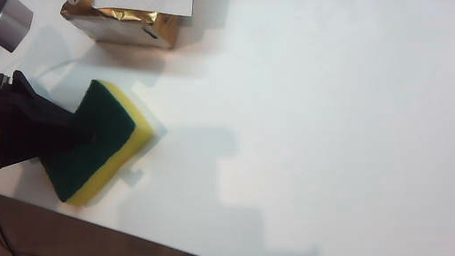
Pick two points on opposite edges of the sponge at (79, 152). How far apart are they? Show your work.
Actual size ≈ 10.8 cm
Edges: (51, 181), (131, 100)
Size in pixels = √((131 − 51)² + (181 − 100)²) = 114 px
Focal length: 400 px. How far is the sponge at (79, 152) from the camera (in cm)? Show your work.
Distance from the camera = focal length × actual size ÷ size in pixels = 400 × 10.8 ÷ 114 = 37.9 cm
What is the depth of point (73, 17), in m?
0.370
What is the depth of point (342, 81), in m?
0.314
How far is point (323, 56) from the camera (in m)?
0.324
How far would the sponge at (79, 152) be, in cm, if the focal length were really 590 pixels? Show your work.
Distance from the camera = focal length × actual size ÷ size in pixels = 590 × 10.8 ÷ 114 = 55.9 cm
